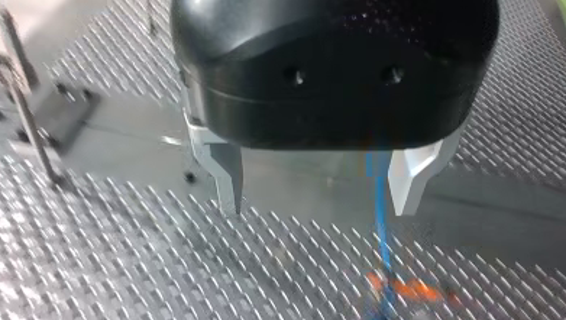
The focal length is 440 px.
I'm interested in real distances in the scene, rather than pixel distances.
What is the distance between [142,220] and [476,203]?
0.342 m

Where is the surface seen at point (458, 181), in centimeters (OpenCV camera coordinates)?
(19.4, 2.4, 48.9)

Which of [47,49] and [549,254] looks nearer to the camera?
[549,254]

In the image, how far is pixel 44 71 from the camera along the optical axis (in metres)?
0.523

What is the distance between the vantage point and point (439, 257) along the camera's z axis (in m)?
0.413

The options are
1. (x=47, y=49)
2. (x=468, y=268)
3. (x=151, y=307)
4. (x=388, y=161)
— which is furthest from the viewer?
(x=47, y=49)

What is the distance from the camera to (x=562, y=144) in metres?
0.563

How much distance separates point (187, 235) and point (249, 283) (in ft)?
0.239

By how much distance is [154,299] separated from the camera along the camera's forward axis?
1.140 feet

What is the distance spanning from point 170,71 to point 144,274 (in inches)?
11.22

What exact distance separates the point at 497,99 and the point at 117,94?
0.498 m

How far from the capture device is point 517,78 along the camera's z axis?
660mm

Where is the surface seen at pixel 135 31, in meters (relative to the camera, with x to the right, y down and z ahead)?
(-0.201, -0.175, 0.608)

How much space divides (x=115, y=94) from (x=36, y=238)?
200mm

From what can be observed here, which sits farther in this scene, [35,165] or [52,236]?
[35,165]

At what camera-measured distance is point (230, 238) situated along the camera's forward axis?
397 millimetres

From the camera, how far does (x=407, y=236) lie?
425mm

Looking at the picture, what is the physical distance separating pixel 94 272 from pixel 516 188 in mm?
440

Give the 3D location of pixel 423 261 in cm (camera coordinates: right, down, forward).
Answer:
(13.0, 9.4, 40.7)

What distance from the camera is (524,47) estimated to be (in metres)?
0.733

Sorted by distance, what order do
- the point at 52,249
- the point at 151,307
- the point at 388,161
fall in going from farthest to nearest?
the point at 388,161 → the point at 52,249 → the point at 151,307

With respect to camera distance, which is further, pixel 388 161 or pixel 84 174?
pixel 388 161

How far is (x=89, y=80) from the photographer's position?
525 millimetres
